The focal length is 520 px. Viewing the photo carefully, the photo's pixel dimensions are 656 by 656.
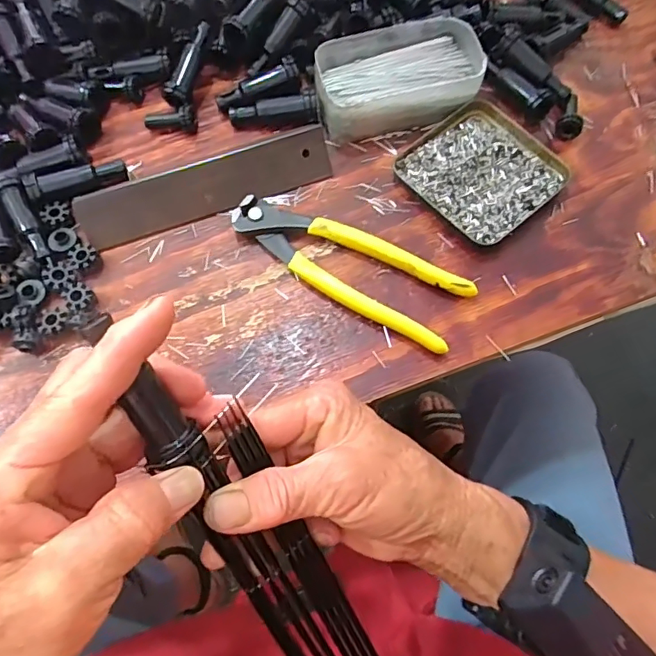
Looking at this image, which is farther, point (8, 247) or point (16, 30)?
point (16, 30)

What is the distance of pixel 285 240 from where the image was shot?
0.355m

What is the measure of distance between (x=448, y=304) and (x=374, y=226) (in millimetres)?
76

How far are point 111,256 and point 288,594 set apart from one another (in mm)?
244

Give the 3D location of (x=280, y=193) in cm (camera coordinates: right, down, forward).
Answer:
(-3.4, -9.6, 37.0)

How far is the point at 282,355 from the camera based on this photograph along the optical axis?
33.1 centimetres

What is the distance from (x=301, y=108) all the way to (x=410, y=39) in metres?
0.098

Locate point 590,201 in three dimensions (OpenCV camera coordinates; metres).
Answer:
(0.185, -0.090, 0.364)

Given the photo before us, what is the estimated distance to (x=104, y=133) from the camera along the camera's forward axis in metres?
0.393

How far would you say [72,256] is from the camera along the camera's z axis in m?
0.341

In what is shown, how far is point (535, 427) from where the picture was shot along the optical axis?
0.530 meters

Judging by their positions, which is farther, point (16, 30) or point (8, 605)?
point (16, 30)

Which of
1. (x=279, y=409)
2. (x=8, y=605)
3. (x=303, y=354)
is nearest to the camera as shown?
(x=8, y=605)

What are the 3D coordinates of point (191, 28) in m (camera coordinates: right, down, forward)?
(-0.106, -0.231, 0.399)

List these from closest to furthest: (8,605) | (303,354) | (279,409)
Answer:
(8,605) → (279,409) → (303,354)

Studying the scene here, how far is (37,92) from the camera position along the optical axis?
0.387 metres

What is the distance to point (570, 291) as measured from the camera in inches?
13.52

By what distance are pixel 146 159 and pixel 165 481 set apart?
10.58 inches

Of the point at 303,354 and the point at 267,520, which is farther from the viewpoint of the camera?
the point at 303,354

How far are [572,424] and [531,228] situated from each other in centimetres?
25.4

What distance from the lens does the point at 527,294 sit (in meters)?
0.343

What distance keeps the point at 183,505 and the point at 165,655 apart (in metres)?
0.342

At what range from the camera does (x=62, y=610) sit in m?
0.163
